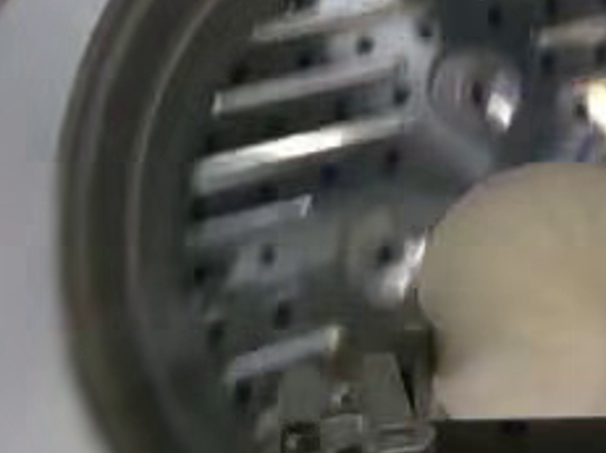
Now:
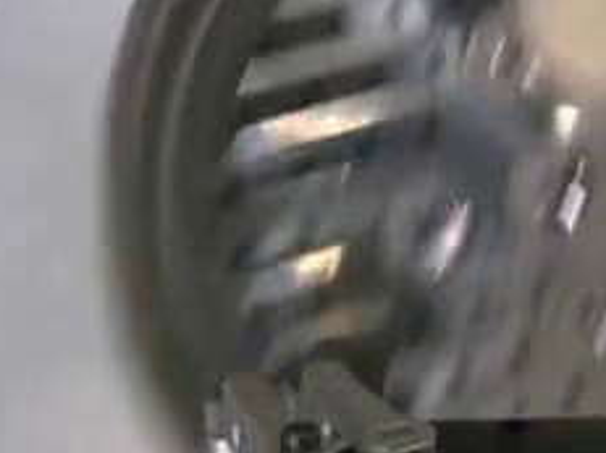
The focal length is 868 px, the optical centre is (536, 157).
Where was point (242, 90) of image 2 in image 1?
[214, 114]
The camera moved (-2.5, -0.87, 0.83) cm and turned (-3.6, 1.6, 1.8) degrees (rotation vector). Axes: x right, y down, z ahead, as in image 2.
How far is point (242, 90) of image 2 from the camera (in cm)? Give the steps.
Match in image 1: (214, 114)
Lens distortion: small
With the camera's turn undone = (214, 114) rotated by (3.6, -1.6, -1.8) degrees = (182, 69)
Shift in x = 182 - 242 = -60 px
Pixels from centre = 182 - 536 = -354 px
Depth = (focal length * move right - pixels from centre * move ahead) / shift = (868 * (-2.5) - (-354) * 0.83) / (-60) = (-2170 - (-293.82)) / (-60) = -1876.18 / (-60) = 31.3 cm
